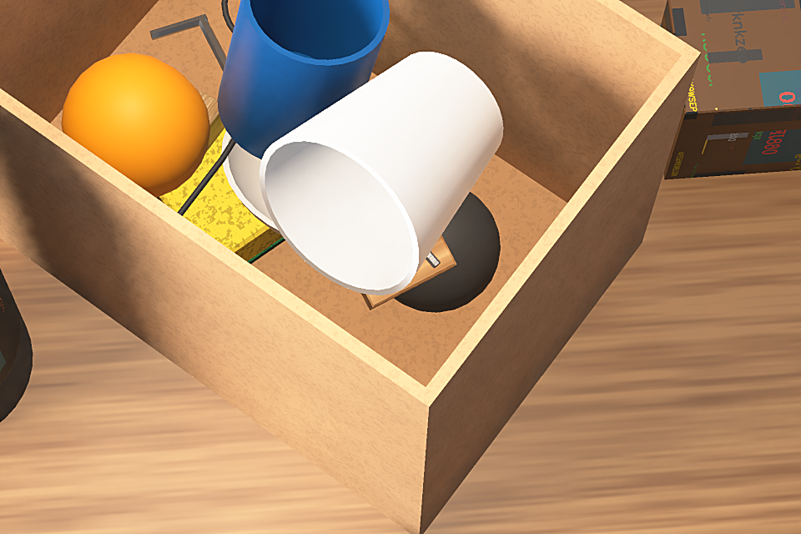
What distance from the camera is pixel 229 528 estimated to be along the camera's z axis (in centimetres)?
107.3

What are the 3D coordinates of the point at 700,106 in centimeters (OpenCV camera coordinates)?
(15.0, -8.0, 106.9)

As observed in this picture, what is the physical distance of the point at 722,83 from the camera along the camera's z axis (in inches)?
42.27

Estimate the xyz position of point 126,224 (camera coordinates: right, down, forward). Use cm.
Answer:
(-12.1, -1.9, 94.1)

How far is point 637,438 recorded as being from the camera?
1.092 metres

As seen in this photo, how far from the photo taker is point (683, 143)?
3.616 feet

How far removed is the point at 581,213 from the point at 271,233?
244 mm

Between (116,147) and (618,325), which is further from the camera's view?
(618,325)

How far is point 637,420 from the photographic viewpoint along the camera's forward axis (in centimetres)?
109.6

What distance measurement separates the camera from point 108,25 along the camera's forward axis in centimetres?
113.9

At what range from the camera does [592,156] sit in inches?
42.07

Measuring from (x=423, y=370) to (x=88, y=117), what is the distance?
0.715ft

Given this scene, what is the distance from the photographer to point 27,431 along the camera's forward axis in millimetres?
1090

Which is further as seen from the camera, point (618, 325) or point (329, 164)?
point (618, 325)

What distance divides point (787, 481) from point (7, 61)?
0.445 meters

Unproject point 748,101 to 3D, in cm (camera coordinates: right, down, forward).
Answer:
(17.4, -8.3, 107.0)

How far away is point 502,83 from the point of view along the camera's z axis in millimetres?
1067

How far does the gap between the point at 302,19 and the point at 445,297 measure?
0.157 metres

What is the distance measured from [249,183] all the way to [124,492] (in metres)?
0.170

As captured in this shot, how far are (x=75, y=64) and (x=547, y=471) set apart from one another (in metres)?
0.328
